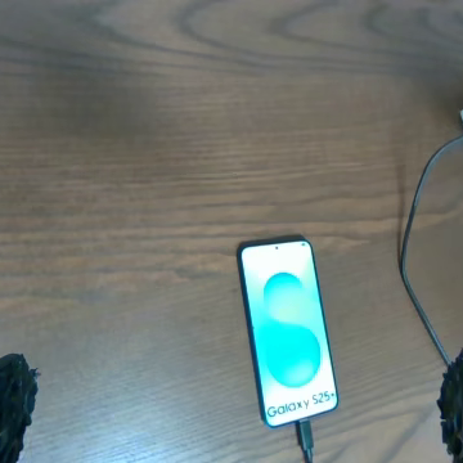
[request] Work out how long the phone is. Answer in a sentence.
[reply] It's about 15.9 cm long.
